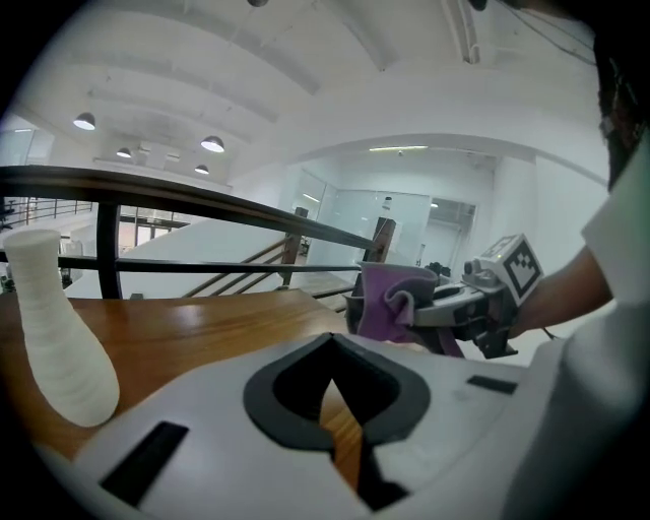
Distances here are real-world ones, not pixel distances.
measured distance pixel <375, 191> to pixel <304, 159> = 186.4 cm
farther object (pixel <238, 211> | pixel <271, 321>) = pixel <238, 211>
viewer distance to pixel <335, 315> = 49.4 cm
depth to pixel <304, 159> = 238.2 cm
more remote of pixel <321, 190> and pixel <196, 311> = pixel <321, 190>
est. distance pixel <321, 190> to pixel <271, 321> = 400.9 cm
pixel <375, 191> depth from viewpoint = 340.9 cm
